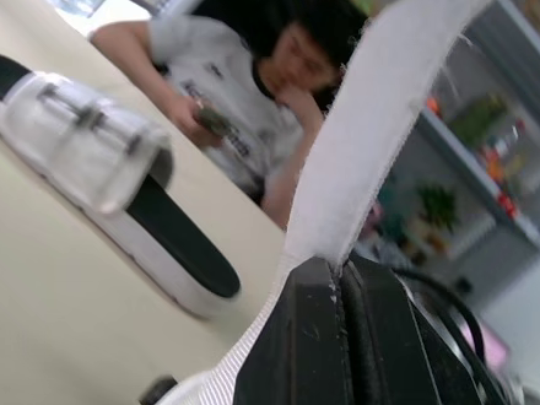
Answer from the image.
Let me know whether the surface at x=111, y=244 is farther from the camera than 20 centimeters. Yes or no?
Yes

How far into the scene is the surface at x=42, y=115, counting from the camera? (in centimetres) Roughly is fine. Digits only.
34

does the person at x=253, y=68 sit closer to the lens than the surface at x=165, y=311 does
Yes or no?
No

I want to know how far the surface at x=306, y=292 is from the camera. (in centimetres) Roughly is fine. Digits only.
7

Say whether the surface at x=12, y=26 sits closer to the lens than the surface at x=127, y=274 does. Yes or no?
No

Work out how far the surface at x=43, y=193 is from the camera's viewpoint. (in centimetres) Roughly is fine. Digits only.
34

